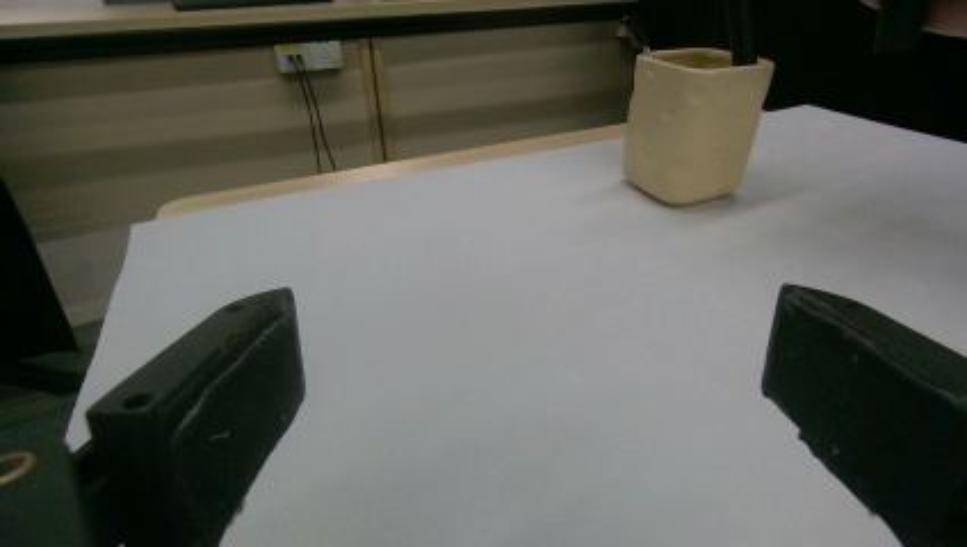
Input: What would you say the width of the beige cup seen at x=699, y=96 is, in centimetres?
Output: 9.6 cm.
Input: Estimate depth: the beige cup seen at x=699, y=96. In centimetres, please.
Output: 35.4 cm.
